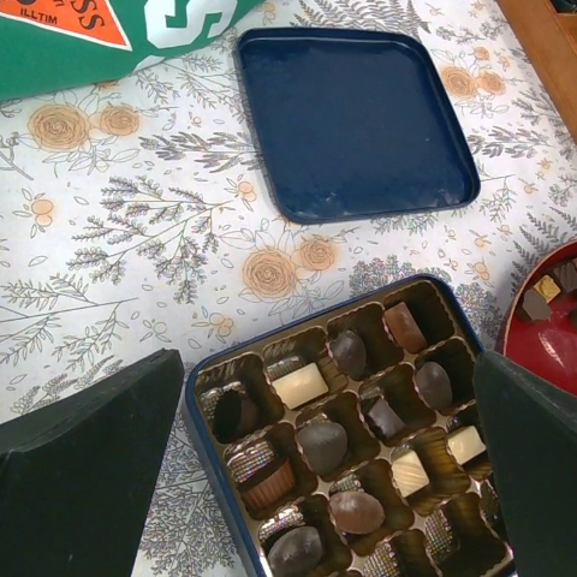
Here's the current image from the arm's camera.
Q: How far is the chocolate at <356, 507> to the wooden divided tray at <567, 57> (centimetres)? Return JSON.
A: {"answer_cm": 47.1}
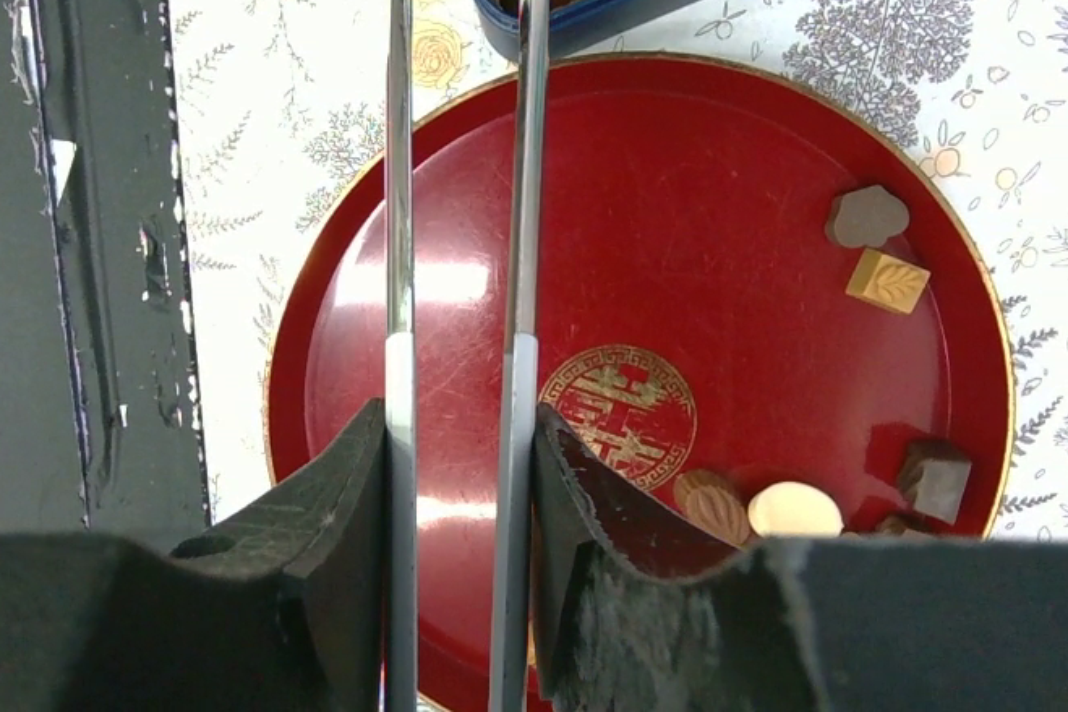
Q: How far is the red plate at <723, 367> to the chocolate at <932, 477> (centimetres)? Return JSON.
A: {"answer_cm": 9.0}
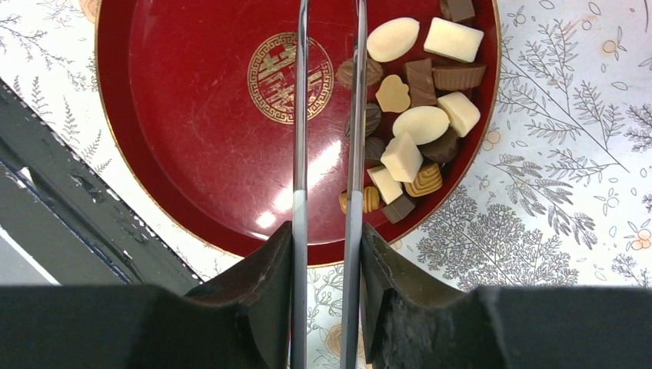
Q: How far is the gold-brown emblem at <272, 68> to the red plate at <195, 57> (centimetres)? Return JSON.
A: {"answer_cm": 6.6}
